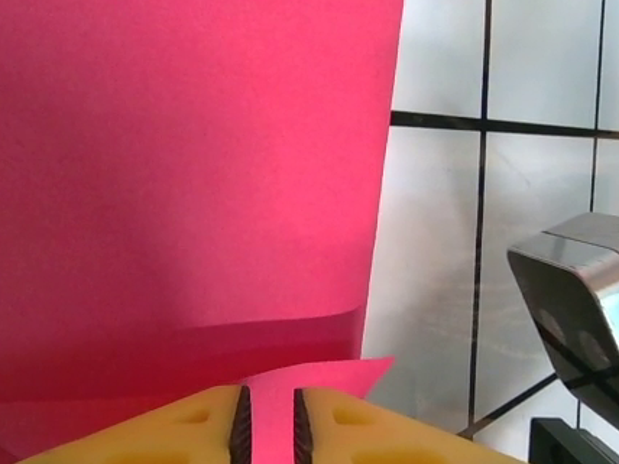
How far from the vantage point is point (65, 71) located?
0.09m

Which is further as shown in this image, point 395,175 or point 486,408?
point 486,408

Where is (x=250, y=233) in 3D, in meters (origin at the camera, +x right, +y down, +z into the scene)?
(-0.012, 0.000, 0.117)

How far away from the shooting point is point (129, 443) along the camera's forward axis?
0.07 m

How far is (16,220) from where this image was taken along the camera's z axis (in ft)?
0.27

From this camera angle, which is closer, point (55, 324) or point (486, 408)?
point (55, 324)

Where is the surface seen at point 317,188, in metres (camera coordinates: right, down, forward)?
(0.002, -0.010, 0.130)

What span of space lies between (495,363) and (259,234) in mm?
122

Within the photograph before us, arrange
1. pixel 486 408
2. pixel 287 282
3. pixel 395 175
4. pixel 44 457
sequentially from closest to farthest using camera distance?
pixel 44 457 < pixel 287 282 < pixel 395 175 < pixel 486 408

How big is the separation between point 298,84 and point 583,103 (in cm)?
16.6

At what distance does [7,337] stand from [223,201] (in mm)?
45

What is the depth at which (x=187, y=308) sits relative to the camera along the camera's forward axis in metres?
0.11

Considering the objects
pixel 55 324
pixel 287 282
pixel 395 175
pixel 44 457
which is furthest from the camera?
pixel 395 175

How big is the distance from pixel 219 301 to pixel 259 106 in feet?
0.13

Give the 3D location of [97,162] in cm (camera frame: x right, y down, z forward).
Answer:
(-3.5, -1.1, 9.1)

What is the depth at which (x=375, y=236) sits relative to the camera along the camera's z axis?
0.483 ft

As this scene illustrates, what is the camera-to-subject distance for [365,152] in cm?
14.0

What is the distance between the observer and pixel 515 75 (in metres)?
0.19

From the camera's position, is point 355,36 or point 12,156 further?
point 355,36

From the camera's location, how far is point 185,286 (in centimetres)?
10.7

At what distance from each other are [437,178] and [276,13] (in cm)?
7.2

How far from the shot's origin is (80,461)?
67mm

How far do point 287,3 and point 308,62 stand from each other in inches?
0.52
